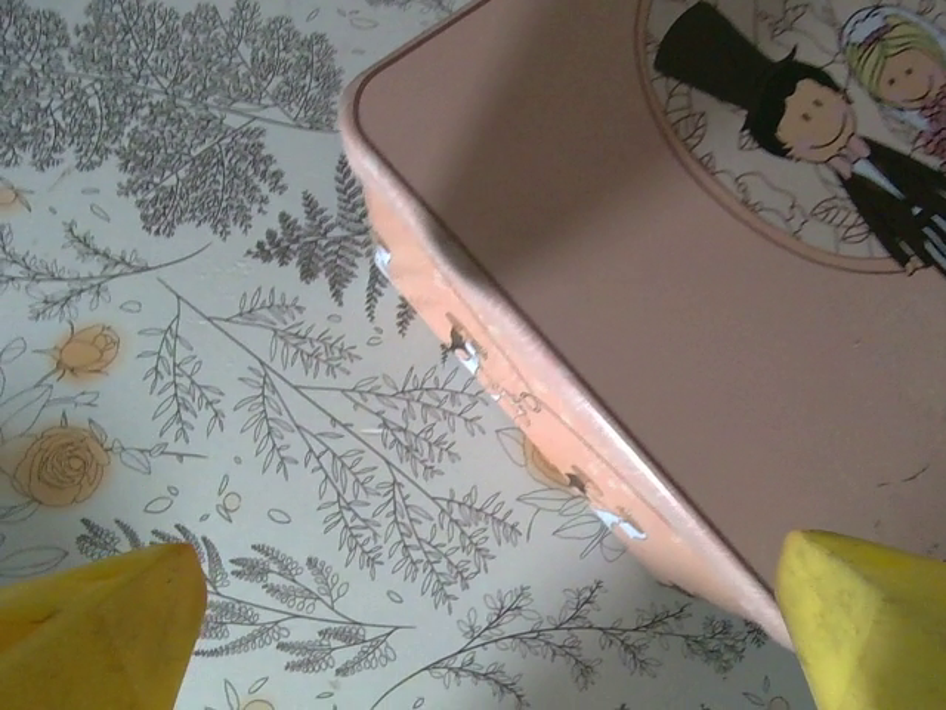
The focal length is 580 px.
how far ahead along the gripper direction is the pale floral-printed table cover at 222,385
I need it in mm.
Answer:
108 millimeters from the fingertips.
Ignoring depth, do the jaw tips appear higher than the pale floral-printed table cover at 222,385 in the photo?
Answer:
No.
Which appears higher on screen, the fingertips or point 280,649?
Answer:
The fingertips are higher in the frame.
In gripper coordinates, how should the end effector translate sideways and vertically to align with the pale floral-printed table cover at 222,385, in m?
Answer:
It's 0.092 meters left and 0.026 meters down in the gripper's frame.
